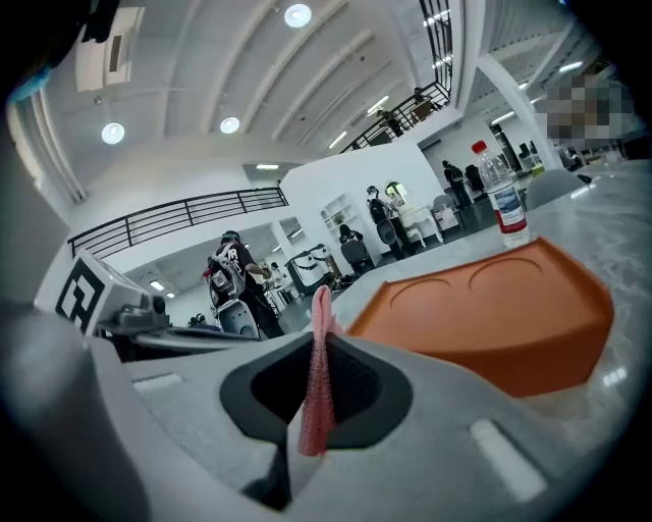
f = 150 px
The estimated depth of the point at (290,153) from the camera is 5.4 m.
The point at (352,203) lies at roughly 3.5 m from the camera.
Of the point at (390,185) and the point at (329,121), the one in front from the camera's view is the point at (390,185).
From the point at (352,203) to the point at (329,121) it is 4.1 m.
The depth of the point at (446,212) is 2.2 m.
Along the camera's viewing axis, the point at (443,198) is 2.3 m out.
